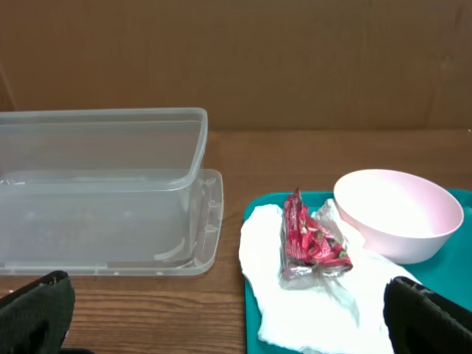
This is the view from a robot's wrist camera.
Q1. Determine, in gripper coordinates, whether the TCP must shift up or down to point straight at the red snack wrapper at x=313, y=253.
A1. The gripper should go down.

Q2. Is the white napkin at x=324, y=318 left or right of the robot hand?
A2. Easy: right.

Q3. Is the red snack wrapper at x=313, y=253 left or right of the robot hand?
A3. Easy: right.

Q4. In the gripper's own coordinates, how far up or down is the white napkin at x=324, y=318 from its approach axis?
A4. Go 0.14 m down.

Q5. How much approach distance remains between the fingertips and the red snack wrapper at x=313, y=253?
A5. It's 0.17 m.

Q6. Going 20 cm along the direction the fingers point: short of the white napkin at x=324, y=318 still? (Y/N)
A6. N

